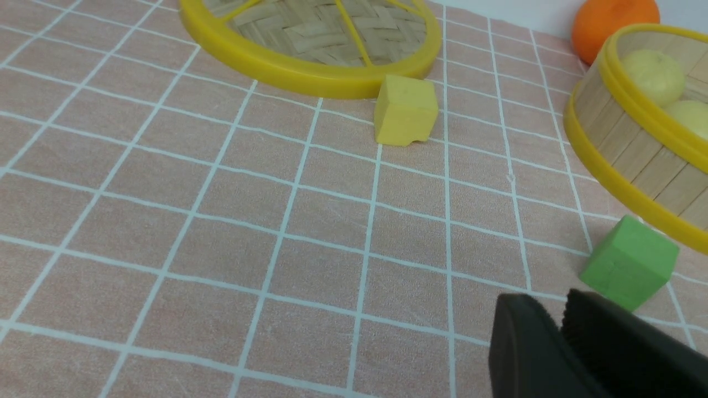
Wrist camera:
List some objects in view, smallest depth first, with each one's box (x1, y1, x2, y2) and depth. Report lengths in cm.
- green cube: [580, 216, 679, 311]; 27.7 cm
- yellow cube: [374, 75, 439, 146]; 32.6 cm
- yellow-rimmed woven basket: [564, 24, 708, 254]; 34.1 cm
- yellow-rimmed woven basket: [180, 0, 442, 99]; 37.2 cm

